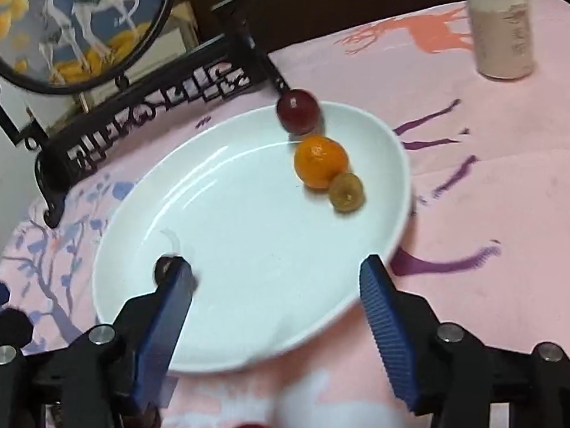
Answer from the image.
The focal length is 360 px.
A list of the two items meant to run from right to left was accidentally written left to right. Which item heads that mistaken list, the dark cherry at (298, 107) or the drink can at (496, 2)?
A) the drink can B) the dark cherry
B
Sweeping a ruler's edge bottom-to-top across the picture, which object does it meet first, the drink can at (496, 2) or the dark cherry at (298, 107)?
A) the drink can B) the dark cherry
B
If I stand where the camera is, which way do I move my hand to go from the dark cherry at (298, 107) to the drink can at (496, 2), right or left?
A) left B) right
B
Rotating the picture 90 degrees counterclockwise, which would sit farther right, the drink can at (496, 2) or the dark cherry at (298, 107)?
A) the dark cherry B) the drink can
A
